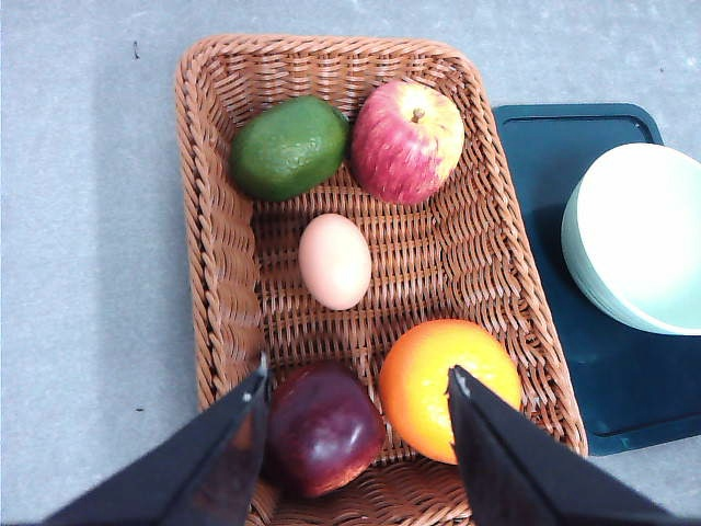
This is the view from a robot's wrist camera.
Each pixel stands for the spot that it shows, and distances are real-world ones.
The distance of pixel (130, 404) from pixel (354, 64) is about 10.0 inches.
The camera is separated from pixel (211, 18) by 15.2 inches.
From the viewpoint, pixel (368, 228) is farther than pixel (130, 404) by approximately 2.3 inches.
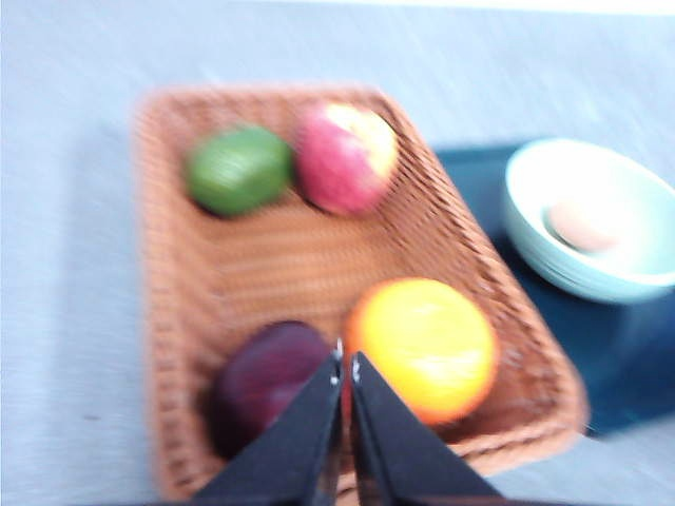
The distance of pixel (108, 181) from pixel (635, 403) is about 15.9 inches.
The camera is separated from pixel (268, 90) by 14.6 inches.
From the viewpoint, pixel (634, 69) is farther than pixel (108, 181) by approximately 11.3 inches.
